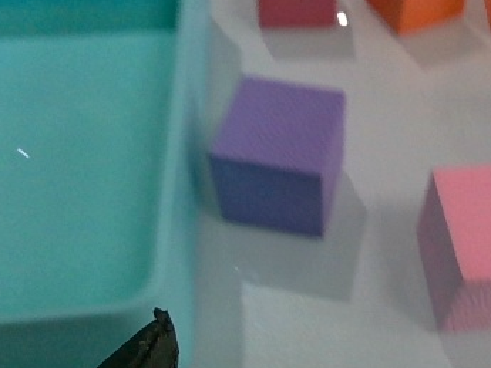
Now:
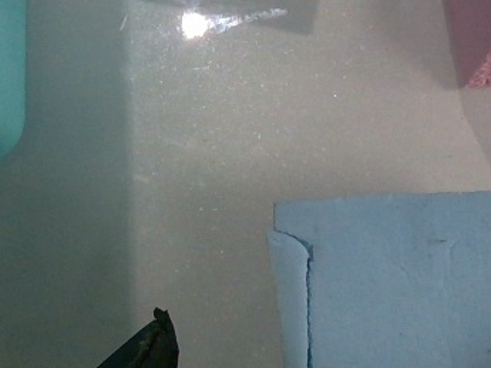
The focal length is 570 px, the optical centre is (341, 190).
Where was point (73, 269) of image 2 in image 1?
out of view
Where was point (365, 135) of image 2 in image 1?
[383, 363]
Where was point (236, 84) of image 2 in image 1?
[307, 333]
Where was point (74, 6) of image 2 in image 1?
[215, 289]
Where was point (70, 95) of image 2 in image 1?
[211, 341]
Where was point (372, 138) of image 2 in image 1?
[387, 365]
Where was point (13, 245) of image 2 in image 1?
out of view
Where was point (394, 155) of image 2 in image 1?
out of view
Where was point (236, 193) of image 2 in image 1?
out of view
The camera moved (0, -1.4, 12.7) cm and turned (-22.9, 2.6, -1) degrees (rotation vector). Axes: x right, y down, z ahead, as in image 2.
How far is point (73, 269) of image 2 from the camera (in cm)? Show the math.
Same point in image 1: out of view, so can't triangulate
Estimated depth ≈ 15.6 cm
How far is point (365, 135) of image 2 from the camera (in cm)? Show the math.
Same point in image 1: (383, 363)
Lens distortion: small
Without the rotation = (383, 363) rotated by (22.9, -2.6, 1) degrees = (355, 130)
Shift in x = 355 - 365 = -10 px
Pixels from centre = 355 - 341 = 14 px
Depth = (focal length · move right - pixels from centre · move ahead) / shift = (570 · 0 - 14 · 12.7) / (-10) = (0 - 177.8) / (-10) = -177.8 / (-10) = 17.8 cm
